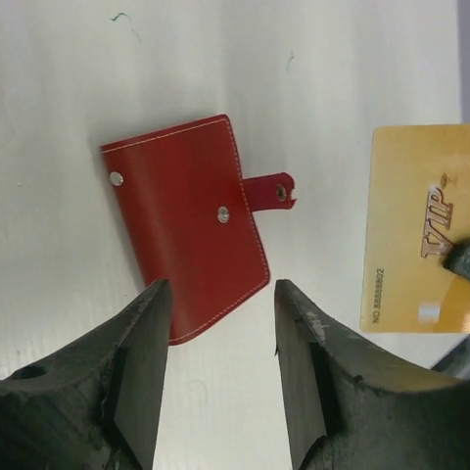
From the camera's view, does putting your hand on the right side of the wallet and pushing move the wallet toward the gold card seen at [445, 166]?
Options: no | yes
no
Dragging the gold card seen at [445, 166] to the right in the image: toward the centre or away from the centre?
Options: toward the centre | away from the centre
away from the centre
